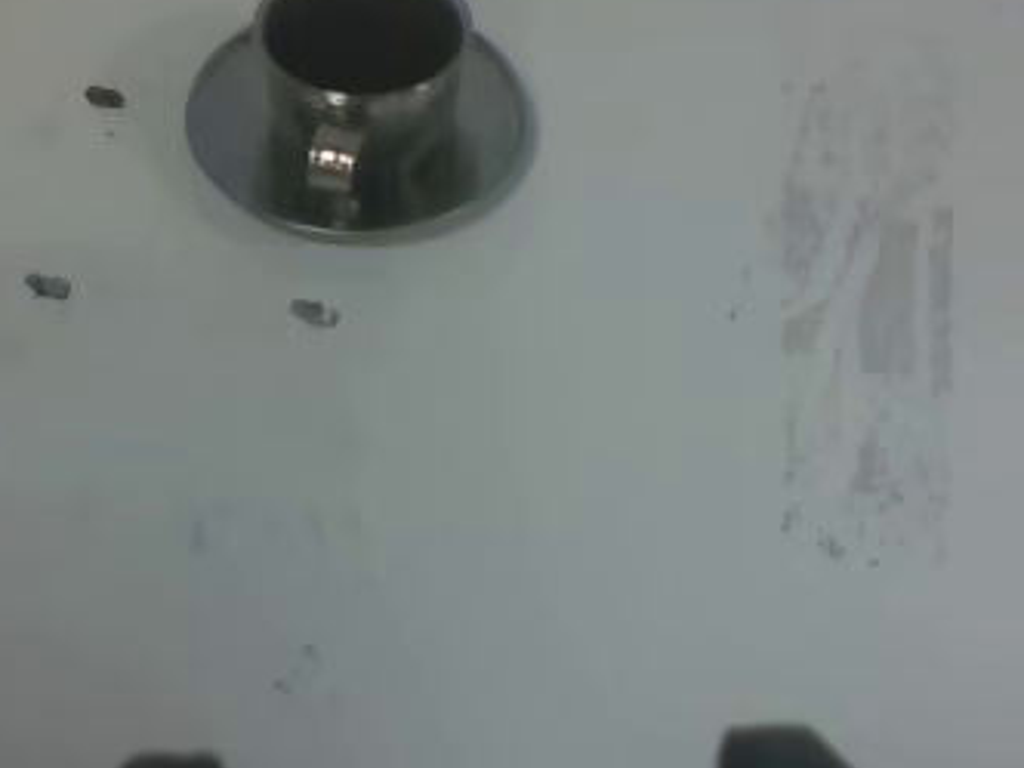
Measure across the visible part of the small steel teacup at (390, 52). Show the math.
Physical size ≈ 5.9 cm
Edge pixels: (273, 104), (471, 17)
Size in pixels = √((471 − 273)² + (104 − 17)²) = 216 px
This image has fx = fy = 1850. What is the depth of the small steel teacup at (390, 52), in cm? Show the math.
Depth = focal length × physical size ÷ size in pixels = 1850 × 5.9 ÷ 216 = 50.5 cm
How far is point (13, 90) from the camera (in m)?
0.54
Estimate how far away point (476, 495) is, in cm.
44.3
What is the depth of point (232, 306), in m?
0.48
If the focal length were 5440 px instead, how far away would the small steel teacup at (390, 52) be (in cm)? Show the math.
Depth = focal length × physical size ÷ size in pixels = 5440 × 5.9 ÷ 216 = 148.6 cm
